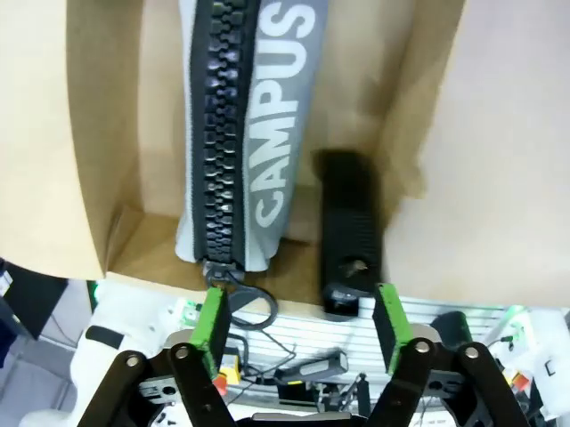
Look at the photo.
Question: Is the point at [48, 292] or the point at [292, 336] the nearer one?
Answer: the point at [292, 336]

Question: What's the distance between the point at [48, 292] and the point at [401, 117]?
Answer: 213.0cm

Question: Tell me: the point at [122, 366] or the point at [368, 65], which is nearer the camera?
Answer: the point at [122, 366]

